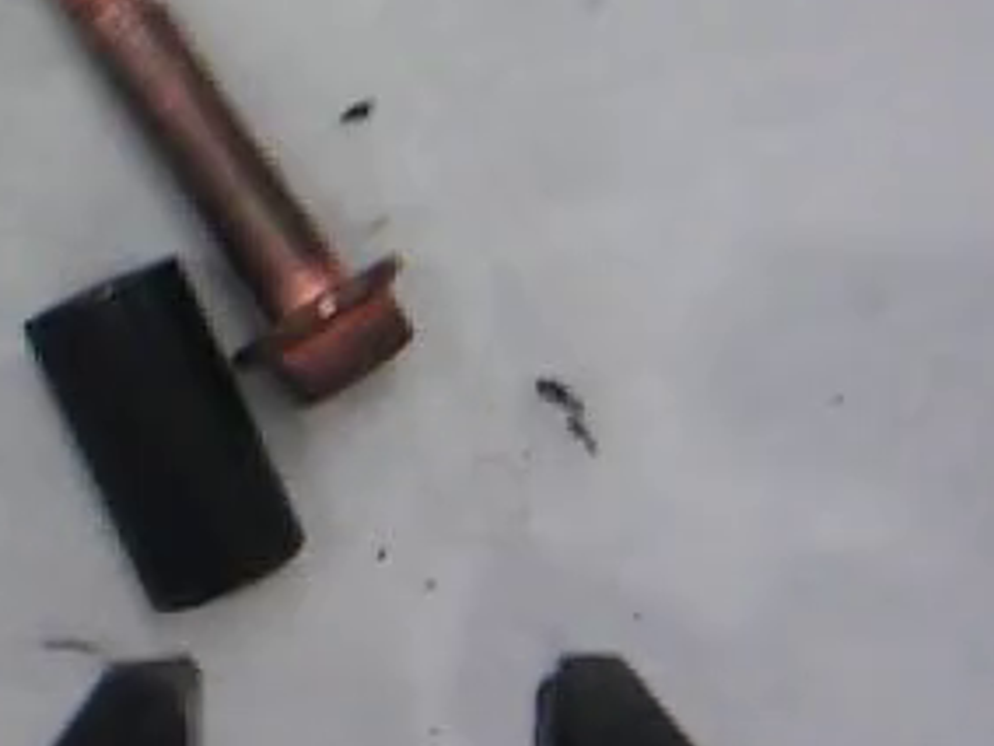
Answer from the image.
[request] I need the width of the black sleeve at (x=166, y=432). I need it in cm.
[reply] I'd put it at 1.8 cm.
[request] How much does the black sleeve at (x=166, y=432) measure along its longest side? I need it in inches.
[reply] Around 1.4 in, longest side.
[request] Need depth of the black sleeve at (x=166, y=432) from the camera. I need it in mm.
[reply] About 178 mm from the camera.
